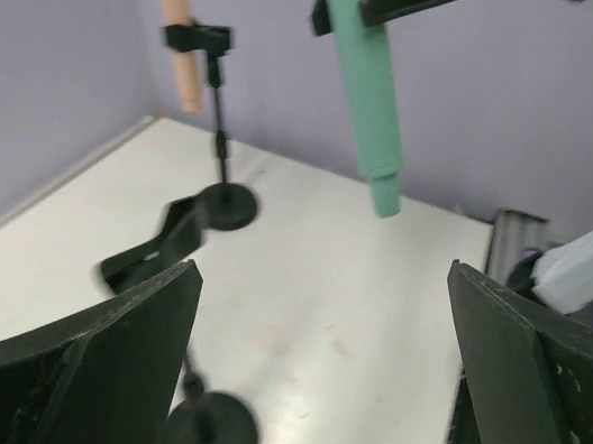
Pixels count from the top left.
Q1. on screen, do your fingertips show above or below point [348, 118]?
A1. below

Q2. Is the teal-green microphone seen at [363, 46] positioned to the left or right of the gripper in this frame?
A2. right

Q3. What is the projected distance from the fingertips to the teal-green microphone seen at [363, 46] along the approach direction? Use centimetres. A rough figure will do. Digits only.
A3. 17

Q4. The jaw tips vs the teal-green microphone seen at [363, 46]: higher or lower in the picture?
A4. lower

